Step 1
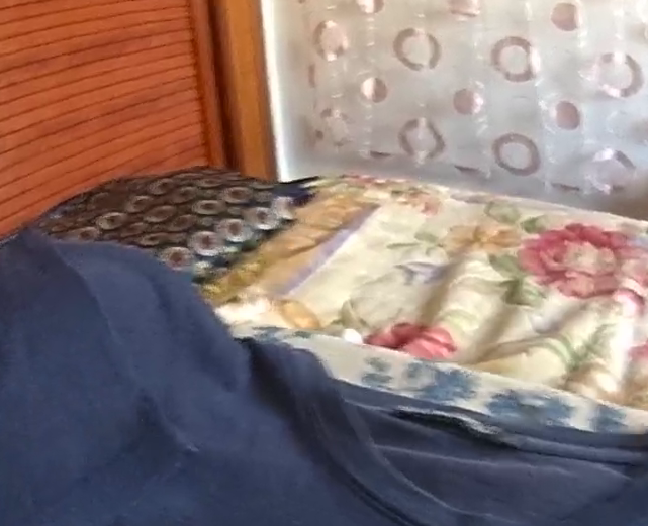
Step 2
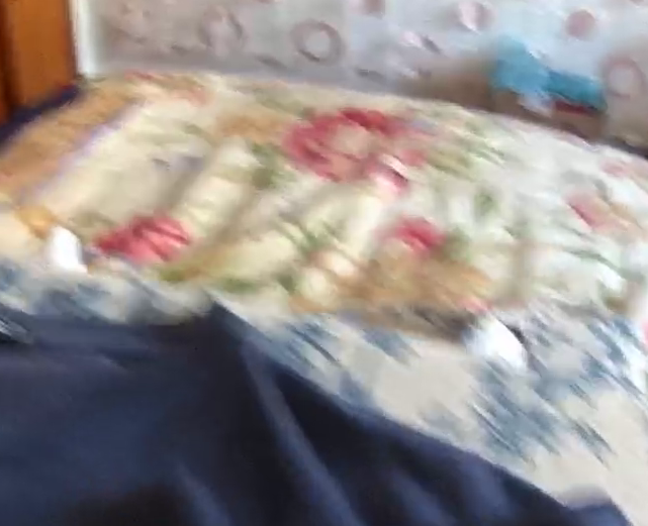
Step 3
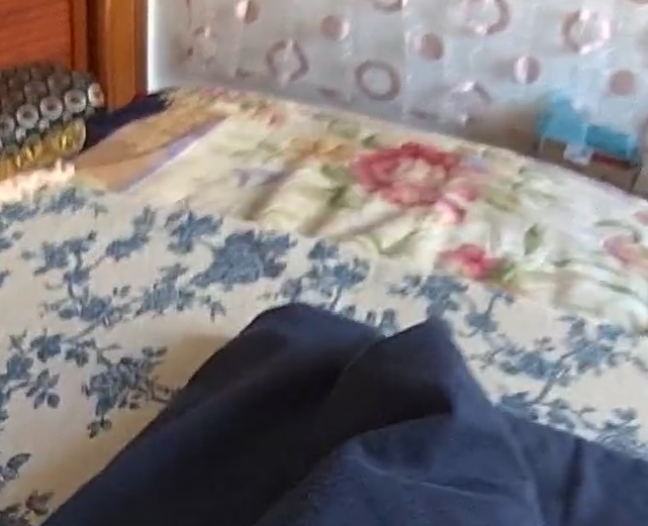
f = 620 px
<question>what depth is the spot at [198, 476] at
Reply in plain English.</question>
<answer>About 19.3 centimeters.</answer>
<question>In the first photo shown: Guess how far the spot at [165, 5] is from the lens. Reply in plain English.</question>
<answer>Roughly 111.2 centimeters.</answer>
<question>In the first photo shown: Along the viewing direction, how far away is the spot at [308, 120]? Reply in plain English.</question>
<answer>The depth is 228.0 centimeters.</answer>
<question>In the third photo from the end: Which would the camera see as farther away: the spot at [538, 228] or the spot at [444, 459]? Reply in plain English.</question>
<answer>It's the spot at [538, 228].</answer>
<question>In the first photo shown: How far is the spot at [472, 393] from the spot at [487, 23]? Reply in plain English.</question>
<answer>Roughly 178.3 centimeters in a straight line.</answer>
